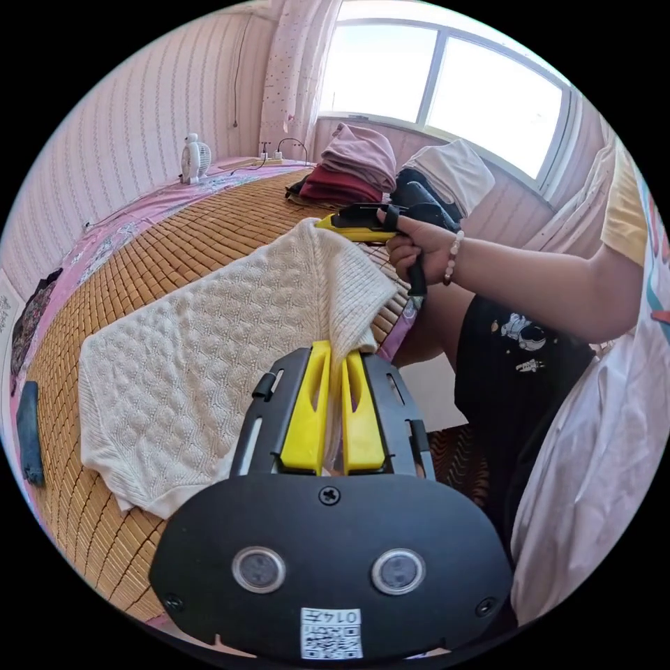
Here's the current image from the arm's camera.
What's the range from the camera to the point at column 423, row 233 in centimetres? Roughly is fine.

21

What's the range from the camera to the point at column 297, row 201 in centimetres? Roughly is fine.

47

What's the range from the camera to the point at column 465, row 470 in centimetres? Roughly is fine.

22

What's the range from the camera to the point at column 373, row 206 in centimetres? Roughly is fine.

24

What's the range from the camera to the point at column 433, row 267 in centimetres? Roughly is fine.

22

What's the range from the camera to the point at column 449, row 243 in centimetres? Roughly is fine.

20

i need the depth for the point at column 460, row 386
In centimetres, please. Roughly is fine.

26

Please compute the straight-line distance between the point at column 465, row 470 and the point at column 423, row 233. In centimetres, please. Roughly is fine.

33

